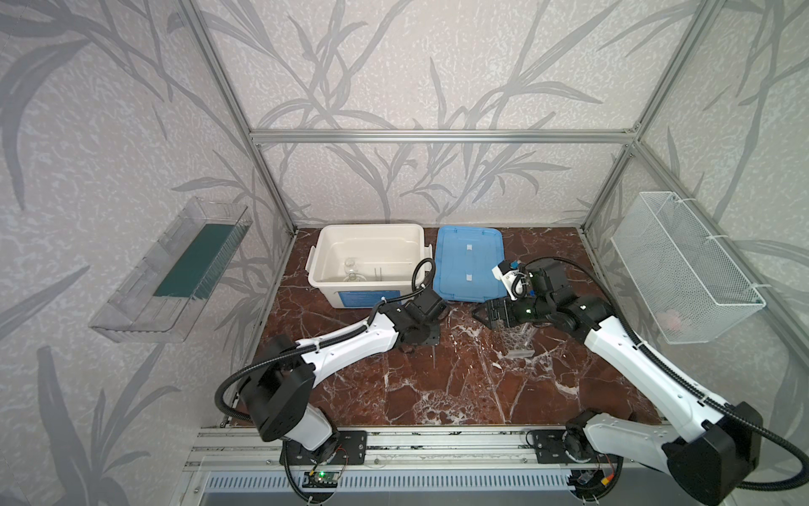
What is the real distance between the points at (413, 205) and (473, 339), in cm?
55.7
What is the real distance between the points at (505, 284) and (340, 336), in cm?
37.8
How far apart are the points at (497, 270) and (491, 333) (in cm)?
31.3
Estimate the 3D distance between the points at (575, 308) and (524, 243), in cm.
66.8
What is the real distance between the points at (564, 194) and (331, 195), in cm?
88.2
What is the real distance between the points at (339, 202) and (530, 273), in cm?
82.4
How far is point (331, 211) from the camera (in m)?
1.225
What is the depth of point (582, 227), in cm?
127.5
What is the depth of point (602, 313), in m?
0.532
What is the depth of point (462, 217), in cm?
126.2
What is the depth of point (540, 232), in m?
1.226
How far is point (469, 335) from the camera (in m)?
0.947
